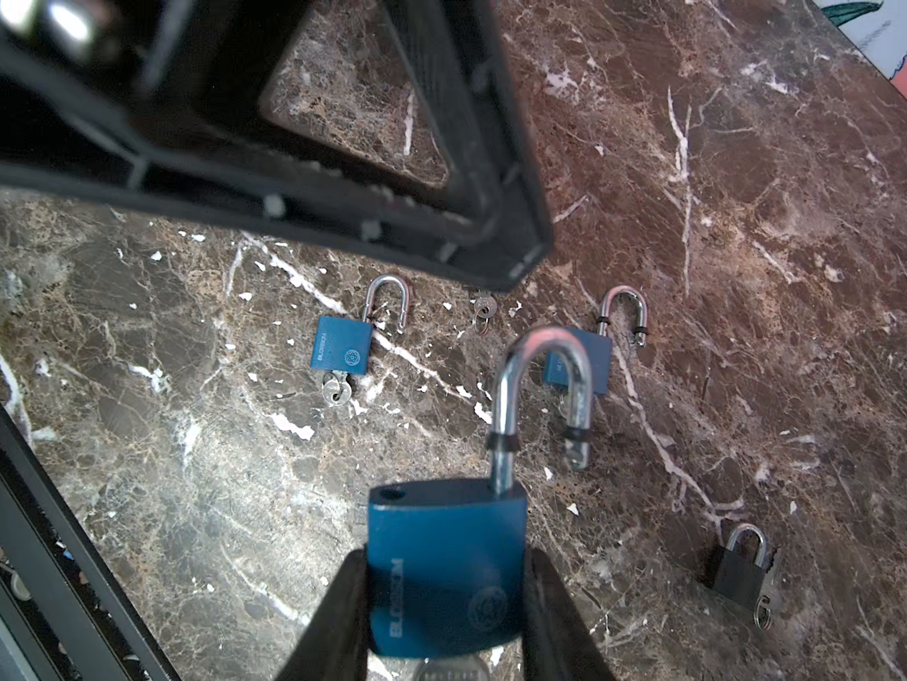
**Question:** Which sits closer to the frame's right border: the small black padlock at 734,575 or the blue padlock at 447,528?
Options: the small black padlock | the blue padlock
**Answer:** the small black padlock

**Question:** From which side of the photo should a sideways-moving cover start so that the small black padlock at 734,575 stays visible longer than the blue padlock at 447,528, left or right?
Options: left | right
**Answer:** left

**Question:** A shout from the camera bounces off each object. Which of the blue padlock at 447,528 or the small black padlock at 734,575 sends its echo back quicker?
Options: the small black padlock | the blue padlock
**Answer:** the blue padlock

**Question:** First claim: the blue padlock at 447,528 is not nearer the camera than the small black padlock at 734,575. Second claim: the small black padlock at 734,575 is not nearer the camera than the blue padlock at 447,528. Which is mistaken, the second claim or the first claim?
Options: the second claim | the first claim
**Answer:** the first claim

